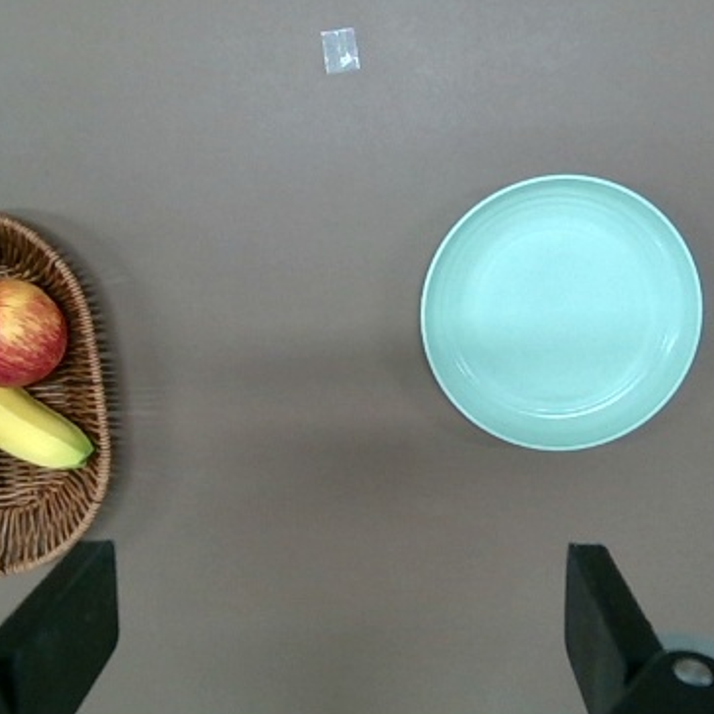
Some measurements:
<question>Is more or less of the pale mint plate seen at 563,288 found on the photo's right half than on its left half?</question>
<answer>More</answer>
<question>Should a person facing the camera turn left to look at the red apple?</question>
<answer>No</answer>
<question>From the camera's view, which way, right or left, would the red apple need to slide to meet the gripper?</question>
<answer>Right</answer>
